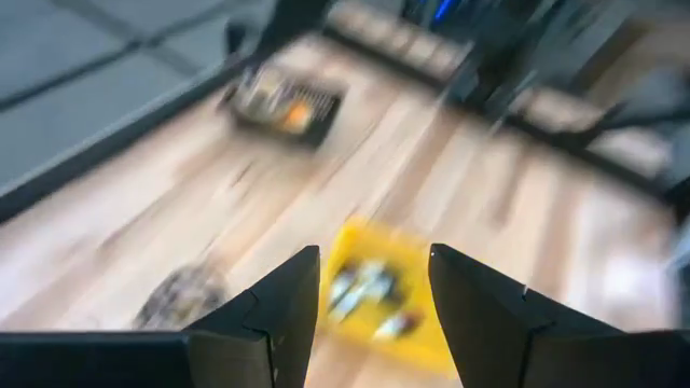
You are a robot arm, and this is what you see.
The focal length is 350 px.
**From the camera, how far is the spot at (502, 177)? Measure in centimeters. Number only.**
56.7

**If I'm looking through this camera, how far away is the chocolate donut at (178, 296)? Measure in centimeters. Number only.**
33.8

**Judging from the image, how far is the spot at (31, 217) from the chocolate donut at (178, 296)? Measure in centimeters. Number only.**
20.9

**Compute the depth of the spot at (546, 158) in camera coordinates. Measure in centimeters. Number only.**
61.6

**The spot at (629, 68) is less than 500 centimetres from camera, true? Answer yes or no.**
Yes

